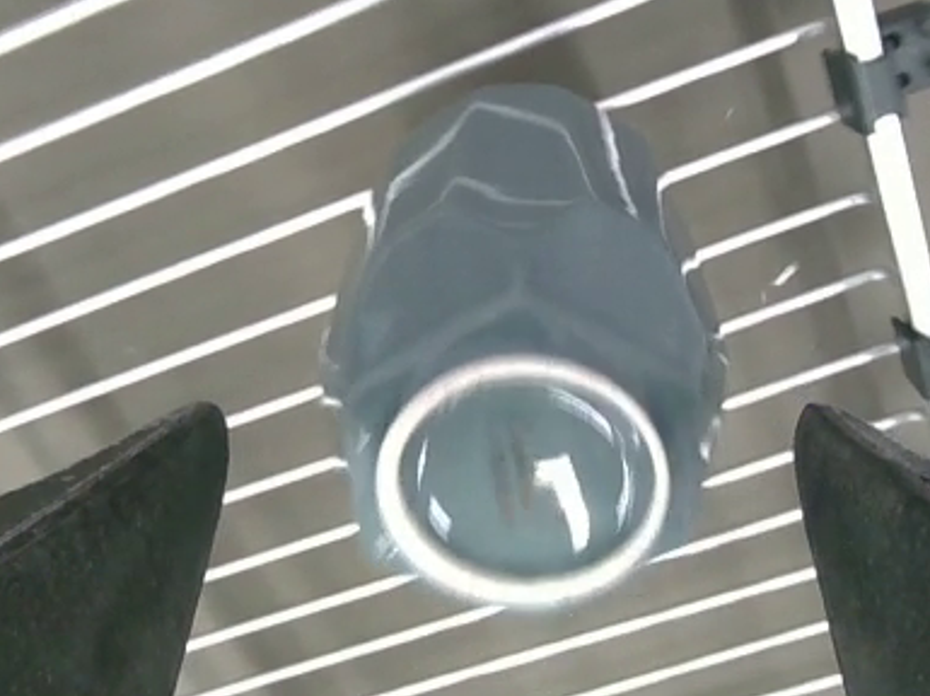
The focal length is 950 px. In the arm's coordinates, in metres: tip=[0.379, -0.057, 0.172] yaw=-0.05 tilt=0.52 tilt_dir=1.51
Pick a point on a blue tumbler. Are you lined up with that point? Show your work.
Blue tumbler: pixel (525, 370)
Where the gripper would land: (510, 423)
Error right in the image ~ 0.002 m
Error up in the image ~ 0.010 m
Image right, in the arm's axes = (cos(yaw), sin(yaw)) = (cos(-0.05), sin(-0.05)) = (0.999, -0.050)
Image up, in the arm's axes = (-sin(yaw), cos(yaw)) = (0.050, 0.999)
Move = error right * image right + error up * image up = 0.002 * (0.999, -0.050) + 0.010 * (0.050, 0.999) = (0.002, 0.010) m
Goal = tip + move = (0.379, -0.057) + (0.002, 0.010) = (0.381, -0.047) m
Distance to move = sqrt(0.002**2 + 0.010**2) = 0.010 m
Lined up (within 0.02 m)? 0.010 < 0.02, so yes
